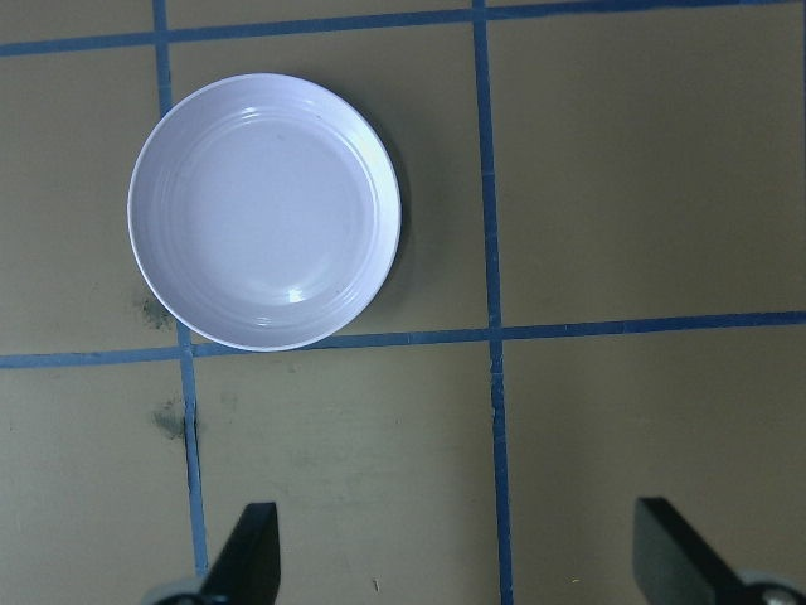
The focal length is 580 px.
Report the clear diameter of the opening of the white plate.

around 18.8 centimetres

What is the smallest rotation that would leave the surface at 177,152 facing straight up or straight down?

around 37 deg

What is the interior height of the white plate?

around 2.3 centimetres

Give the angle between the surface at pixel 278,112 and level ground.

around 30 deg

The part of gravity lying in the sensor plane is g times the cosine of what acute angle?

around 86 deg

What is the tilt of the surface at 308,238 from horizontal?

around 0 deg

